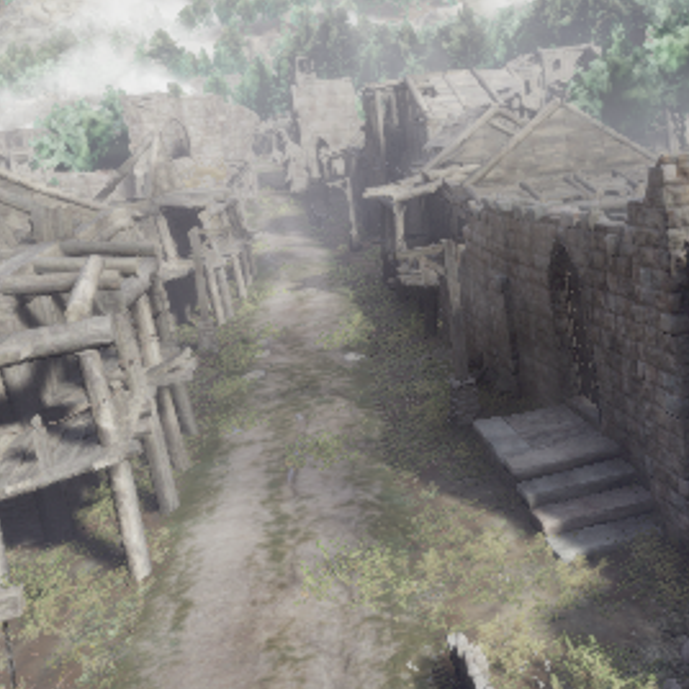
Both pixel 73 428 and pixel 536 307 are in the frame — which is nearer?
pixel 73 428

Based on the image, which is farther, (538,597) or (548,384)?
(548,384)

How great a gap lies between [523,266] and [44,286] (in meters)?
11.2

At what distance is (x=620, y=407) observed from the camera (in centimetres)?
1694

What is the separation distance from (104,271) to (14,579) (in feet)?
20.1

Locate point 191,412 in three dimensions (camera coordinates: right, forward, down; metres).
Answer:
(-4.04, 23.96, 1.62)

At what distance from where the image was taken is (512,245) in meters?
21.3

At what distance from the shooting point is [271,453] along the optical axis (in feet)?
70.5

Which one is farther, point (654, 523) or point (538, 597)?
point (654, 523)

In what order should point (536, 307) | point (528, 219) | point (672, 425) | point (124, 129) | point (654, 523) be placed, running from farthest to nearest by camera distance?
point (124, 129) > point (536, 307) > point (528, 219) > point (654, 523) > point (672, 425)

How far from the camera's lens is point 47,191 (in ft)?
102

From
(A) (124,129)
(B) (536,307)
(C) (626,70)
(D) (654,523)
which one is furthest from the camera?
(A) (124,129)

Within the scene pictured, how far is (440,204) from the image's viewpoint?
120ft

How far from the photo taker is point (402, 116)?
5513 centimetres

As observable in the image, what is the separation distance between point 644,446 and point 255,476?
885cm

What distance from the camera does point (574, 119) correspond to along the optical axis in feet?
104

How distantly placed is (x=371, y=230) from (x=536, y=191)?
31.1 m

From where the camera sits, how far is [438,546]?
1647cm

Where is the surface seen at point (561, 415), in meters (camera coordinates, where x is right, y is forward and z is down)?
(5.20, 19.71, 1.57)

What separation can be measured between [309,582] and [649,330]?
7279 millimetres

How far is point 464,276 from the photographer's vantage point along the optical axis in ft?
87.0

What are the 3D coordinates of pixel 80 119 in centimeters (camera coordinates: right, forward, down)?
(-1994, 6342, -1749)

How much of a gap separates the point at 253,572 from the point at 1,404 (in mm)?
6624
